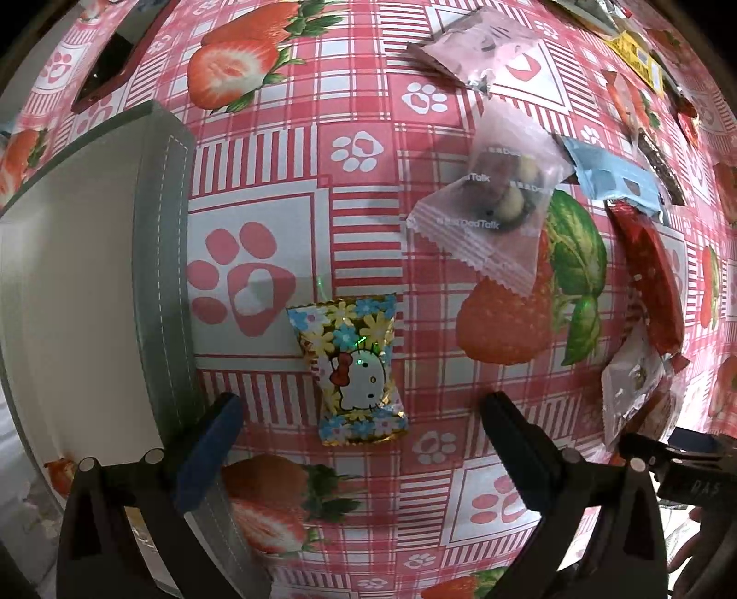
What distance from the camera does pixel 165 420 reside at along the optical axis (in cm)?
7.7

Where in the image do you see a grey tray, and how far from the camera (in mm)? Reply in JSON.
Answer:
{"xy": [159, 258], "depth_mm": 80}

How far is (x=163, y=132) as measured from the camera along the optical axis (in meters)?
0.068

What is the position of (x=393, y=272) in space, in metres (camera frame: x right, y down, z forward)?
(0.011, -0.015, 0.103)

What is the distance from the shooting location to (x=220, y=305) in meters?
0.105

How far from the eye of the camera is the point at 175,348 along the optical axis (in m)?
0.091

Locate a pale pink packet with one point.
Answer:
[488,51]

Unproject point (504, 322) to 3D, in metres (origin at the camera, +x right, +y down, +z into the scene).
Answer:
(0.058, 0.003, 0.106)

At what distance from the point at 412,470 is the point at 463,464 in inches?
0.98

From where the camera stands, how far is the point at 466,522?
0.122m

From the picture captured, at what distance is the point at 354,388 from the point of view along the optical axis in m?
0.105

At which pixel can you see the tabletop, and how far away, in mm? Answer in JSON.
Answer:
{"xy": [359, 240], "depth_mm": 102}

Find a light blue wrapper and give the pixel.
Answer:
(613, 182)

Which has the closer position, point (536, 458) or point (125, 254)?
point (536, 458)

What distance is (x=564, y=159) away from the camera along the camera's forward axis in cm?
8.6

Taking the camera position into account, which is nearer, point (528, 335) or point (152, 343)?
point (152, 343)

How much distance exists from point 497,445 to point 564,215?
103mm

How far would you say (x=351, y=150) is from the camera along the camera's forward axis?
0.097m

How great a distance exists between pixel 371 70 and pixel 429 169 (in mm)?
56

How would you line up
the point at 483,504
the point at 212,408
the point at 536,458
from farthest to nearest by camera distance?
1. the point at 483,504
2. the point at 212,408
3. the point at 536,458

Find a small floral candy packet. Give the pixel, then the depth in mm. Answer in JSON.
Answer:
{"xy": [353, 369], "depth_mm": 104}

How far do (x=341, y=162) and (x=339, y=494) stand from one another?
5.78 inches

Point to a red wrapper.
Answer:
(654, 286)
